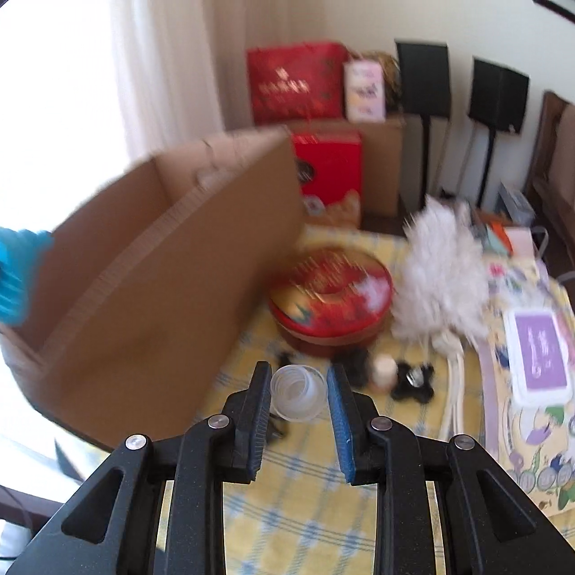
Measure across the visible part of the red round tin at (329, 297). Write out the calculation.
Physical size ≈ 9.7 cm
Endpoints: (293, 266), (375, 336)
Size in the image = sqrt((375 - 293)^2 + (336 - 266)^2) = 108 px
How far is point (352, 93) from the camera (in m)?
0.54
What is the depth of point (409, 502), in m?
0.05
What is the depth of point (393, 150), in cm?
58.0
